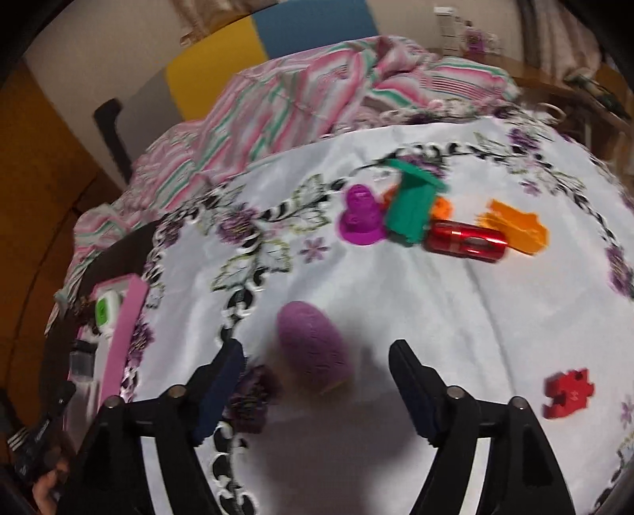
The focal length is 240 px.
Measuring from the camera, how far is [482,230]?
16.3 centimetres

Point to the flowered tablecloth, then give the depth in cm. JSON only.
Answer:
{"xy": [436, 317], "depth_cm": 16.6}

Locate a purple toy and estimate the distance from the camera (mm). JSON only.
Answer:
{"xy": [360, 222], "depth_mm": 217}

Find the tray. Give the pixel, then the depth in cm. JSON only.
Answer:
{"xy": [123, 333], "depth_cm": 23.9}

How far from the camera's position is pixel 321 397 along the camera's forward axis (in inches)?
6.39

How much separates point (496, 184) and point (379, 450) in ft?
0.94

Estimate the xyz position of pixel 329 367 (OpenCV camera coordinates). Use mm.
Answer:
(10, 67, 173)

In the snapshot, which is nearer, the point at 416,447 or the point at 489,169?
the point at 416,447

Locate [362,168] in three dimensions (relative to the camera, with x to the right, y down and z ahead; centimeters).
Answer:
(5.5, -12.7, 26.0)

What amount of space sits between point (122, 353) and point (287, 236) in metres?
0.27

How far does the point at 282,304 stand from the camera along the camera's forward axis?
0.22 meters

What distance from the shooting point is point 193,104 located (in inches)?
25.48

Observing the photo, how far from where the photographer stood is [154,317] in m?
0.26

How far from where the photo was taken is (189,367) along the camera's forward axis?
0.21m

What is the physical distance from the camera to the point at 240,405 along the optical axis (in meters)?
0.17

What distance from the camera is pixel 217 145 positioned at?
529 millimetres

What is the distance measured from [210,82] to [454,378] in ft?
3.25

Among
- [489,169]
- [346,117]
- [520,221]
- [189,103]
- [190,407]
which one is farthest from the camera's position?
[189,103]

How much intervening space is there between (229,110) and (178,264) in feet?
1.57

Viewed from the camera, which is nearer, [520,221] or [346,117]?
[520,221]
